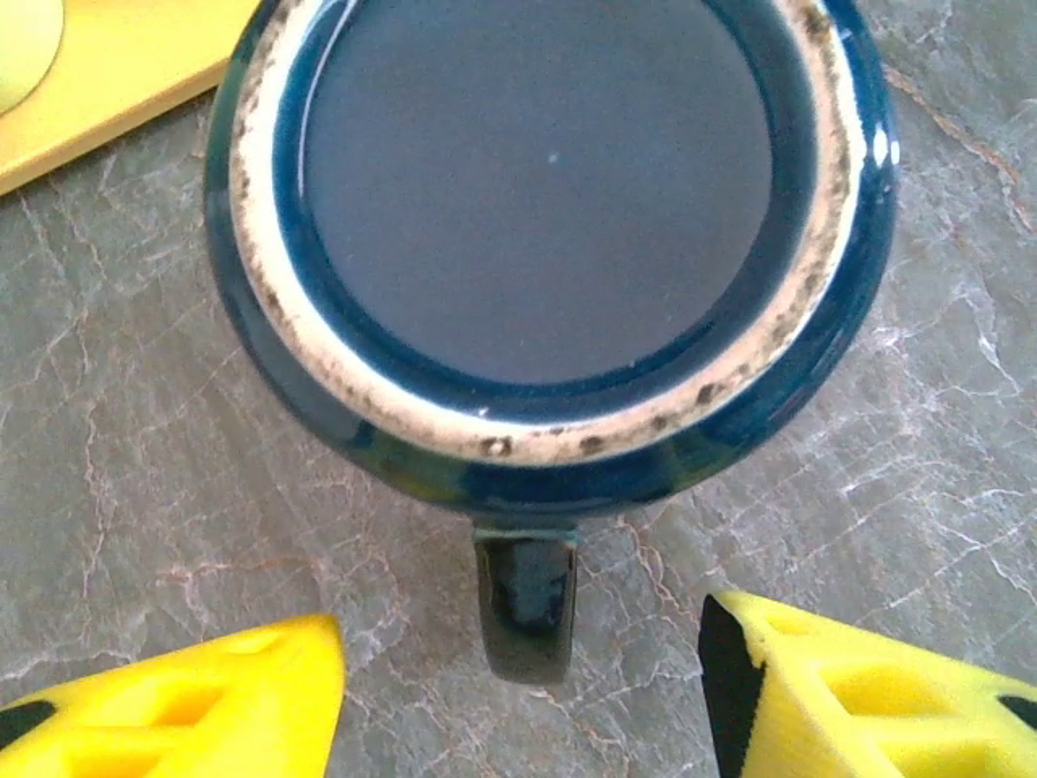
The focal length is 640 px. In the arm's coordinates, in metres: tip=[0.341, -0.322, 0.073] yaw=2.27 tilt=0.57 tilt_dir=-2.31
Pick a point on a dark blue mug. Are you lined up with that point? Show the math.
Dark blue mug: pixel (545, 252)
Spot straight below the gripper: (518, 626)
Error right in the image ≈ 0.007 m
Error up in the image ≈ 0.047 m
Image right, in the arm's axes = (cos(yaw), sin(yaw)) = (cos(2.27), sin(2.27)) = (-0.644, 0.765)
Image up, in the arm's axes = (-sin(yaw), cos(yaw)) = (-0.765, -0.644)
Move = error right × image right + error up × image up = 0.007 × (-0.644, 0.765) + 0.047 × (-0.765, -0.644) = (-0.040, -0.025) m
Goal = tip + move = (0.341, -0.322) + (-0.040, -0.025) = (0.301, -0.347) m
Length of the move = √((-0.040)² + (-0.025)²) = 0.047 m
Lined up (within 0.02 m)? 0.047 ≥ 0.02, so no
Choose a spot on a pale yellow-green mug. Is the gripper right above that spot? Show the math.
Pale yellow-green mug: pixel (38, 44)
Spot straight below the gripper: (518, 626)
Error right in the image ≈ -0.129 m
Error up in the image ≈ 0.135 m
Image right, in the arm's axes = (cos(yaw), sin(yaw)) = (cos(2.27), sin(2.27)) = (-0.644, 0.765)
Image up, in the arm's axes = (-sin(yaw), cos(yaw)) = (-0.765, -0.644)
Move = error right × image right + error up × image up = -0.129 × (-0.644, 0.765) + 0.135 × (-0.765, -0.644) = (-0.020, -0.186) m
Goal = tip + move = (0.341, -0.322) + (-0.020, -0.186) = (0.321, -0.508) m
Length of the move = √((-0.020)² + (-0.186)²) = 0.187 m
Lined up (within 0.02 m)? 0.187 ≥ 0.02, so no
